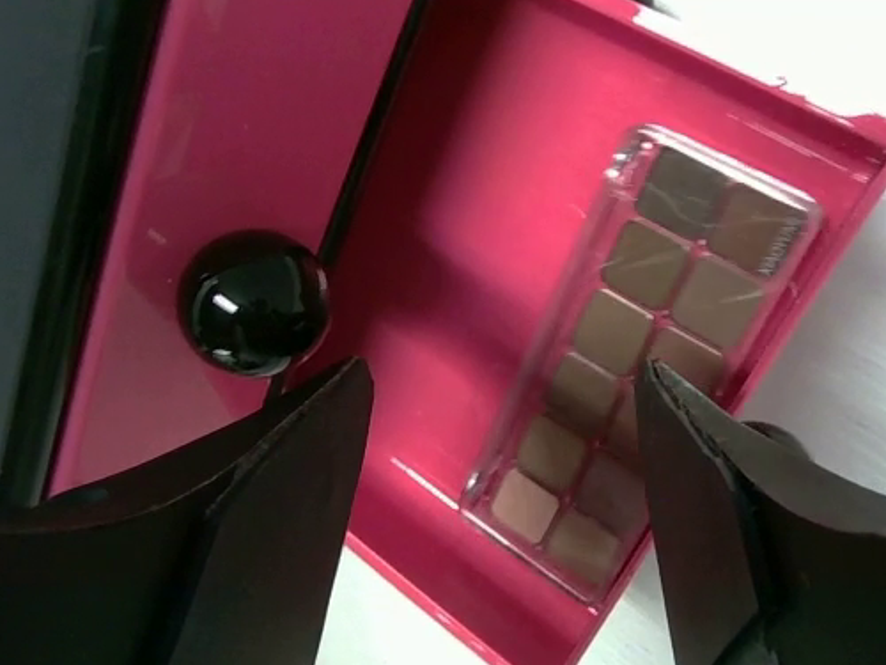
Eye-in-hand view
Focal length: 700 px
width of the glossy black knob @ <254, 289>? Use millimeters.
29 millimeters.
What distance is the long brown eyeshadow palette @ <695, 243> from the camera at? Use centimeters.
16.8 centimeters.
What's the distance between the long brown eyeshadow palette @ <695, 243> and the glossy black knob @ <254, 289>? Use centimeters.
10.0 centimeters.
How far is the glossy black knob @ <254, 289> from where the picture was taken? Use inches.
5.3 inches.
